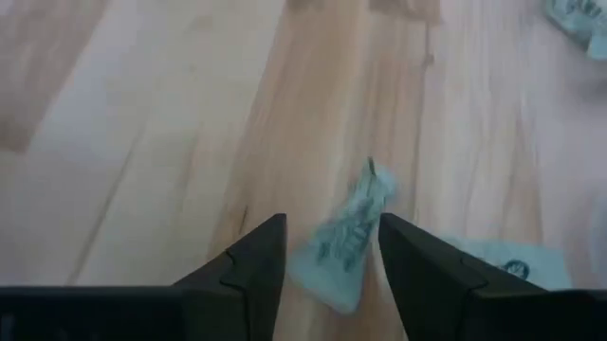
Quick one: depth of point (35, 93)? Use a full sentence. Point (35, 93) is at a depth of 136mm.
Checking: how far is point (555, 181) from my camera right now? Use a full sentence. From the viewpoint of this photo, point (555, 181) is 132mm away.
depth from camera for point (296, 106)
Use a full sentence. The camera sees point (296, 106) at a depth of 139mm.
